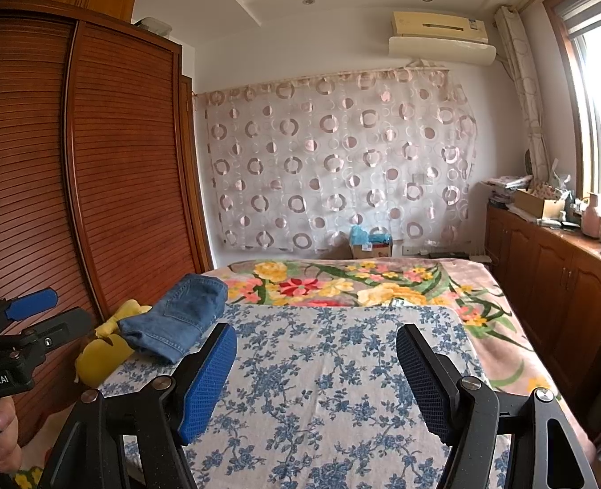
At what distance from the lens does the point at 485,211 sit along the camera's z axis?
1913mm

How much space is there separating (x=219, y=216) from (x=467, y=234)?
2.209 m

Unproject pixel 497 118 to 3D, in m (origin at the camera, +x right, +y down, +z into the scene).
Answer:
(1.599, -1.086, 1.689)

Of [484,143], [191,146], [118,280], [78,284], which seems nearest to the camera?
[78,284]

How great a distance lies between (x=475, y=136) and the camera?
5.856ft

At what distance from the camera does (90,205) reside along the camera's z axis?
3.907 ft

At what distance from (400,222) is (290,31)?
6.400ft

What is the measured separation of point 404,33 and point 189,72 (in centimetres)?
188.5

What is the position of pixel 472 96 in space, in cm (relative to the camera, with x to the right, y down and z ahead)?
(137.4, -124.3, 170.0)

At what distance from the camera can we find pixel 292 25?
6.221 ft

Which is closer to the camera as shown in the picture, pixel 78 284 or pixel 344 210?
pixel 78 284

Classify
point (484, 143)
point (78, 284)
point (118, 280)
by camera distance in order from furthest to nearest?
point (484, 143)
point (118, 280)
point (78, 284)

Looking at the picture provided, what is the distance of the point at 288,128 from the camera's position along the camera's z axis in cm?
214.3

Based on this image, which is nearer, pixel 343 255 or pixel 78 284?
pixel 78 284

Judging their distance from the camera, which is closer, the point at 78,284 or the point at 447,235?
the point at 78,284

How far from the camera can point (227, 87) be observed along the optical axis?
2.164 meters

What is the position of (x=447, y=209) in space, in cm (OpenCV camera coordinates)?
(118.4, -30.0, 200.0)

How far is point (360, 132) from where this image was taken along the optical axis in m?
2.027

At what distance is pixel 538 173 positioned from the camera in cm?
159.0

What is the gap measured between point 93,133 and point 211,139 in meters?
1.266

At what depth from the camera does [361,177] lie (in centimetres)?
212.6

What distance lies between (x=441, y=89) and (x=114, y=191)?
2.436 meters

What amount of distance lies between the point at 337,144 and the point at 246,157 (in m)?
0.781
